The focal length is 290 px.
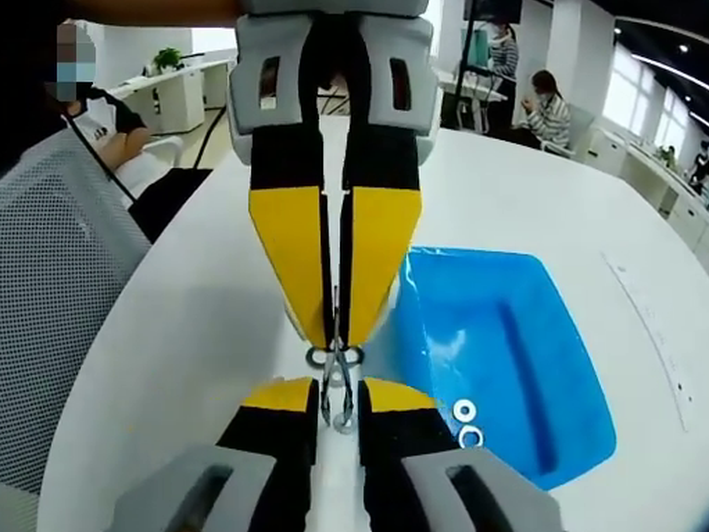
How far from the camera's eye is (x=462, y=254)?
0.205 meters

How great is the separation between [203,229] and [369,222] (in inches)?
10.08

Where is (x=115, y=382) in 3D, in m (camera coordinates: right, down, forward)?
(-0.168, 0.087, 0.145)

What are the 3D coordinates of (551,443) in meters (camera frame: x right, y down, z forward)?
(0.136, 0.124, 0.139)

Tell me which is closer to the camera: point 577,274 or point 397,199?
point 397,199

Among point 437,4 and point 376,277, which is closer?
point 376,277

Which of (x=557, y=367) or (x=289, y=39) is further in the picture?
(x=557, y=367)

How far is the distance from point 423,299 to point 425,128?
0.158 m

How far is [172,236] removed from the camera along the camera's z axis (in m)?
0.265

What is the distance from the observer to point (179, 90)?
7.552ft

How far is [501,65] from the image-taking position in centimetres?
140.4

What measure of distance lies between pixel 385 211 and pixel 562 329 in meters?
0.172

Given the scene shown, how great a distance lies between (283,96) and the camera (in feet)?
0.278

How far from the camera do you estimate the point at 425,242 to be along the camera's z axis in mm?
296

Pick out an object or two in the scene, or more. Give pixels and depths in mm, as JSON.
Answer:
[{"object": "blue container", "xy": [519, 327], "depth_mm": 213}]

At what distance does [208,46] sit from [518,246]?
4703 millimetres

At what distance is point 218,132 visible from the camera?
254.6cm

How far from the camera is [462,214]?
0.345 meters
